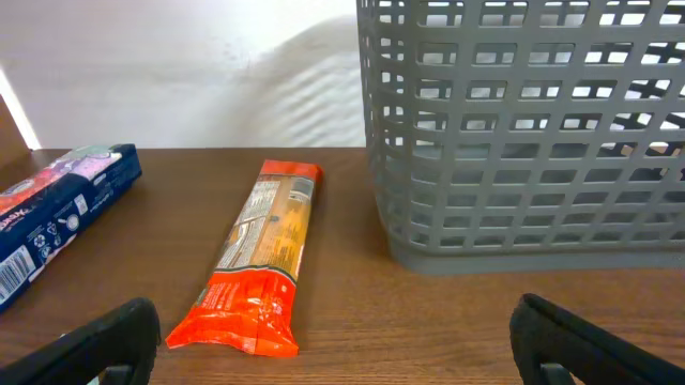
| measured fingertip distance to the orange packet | 8 in. |
